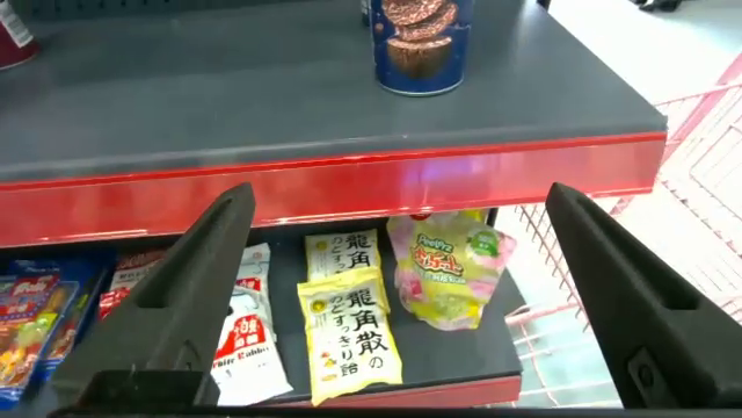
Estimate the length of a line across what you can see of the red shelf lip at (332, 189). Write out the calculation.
True span ≈ 4.1 cm
Endpoints: (330, 157), (335, 220)
Span in the image = √((335 − 330)² + (220 − 157)²) = 63 px
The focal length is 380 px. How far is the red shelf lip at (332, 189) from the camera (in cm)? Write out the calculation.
Distance = focal length × true span / span in the image = 380 × 4.1 / 63 = 24.7 cm
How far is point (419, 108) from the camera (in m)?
0.253
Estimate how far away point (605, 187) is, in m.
0.258
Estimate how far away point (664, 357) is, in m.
0.071
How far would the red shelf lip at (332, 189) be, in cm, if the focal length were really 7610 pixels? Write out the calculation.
Distance = focal length × true span / span in the image = 7610 × 4.1 / 63 = 495.3 cm
